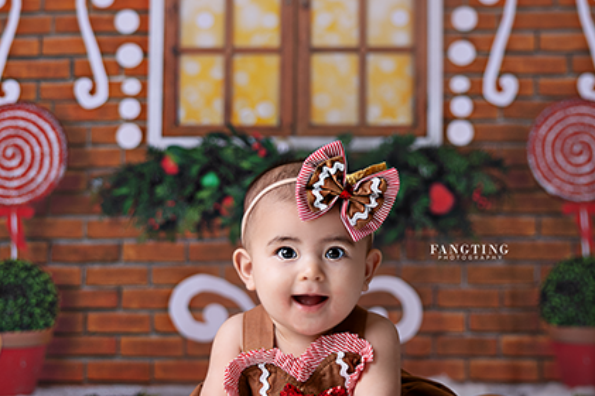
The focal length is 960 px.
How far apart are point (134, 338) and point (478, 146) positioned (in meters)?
1.42

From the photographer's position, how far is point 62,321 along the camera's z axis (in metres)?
3.44

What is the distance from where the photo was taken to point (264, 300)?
1908mm

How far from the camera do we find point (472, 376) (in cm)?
342

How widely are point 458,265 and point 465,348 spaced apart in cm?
30

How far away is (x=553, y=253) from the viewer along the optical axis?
3.45 m

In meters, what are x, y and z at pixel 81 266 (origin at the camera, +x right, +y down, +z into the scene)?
(-0.78, 0.25, 3.48)

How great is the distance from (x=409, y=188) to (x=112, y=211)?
1068 mm

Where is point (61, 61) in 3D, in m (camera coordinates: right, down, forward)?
(-0.86, -0.50, 3.54)

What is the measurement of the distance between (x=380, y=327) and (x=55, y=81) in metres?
2.01

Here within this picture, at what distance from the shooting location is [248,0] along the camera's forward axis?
11.6 feet

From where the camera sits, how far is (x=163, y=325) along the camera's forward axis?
3.46 meters

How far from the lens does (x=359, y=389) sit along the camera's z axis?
74.4 inches

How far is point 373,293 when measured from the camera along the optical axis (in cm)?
342

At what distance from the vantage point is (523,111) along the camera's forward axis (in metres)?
3.52

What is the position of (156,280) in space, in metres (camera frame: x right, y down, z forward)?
(-0.51, 0.30, 3.48)

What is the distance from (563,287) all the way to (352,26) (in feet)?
3.95

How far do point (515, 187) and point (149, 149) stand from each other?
4.36 feet
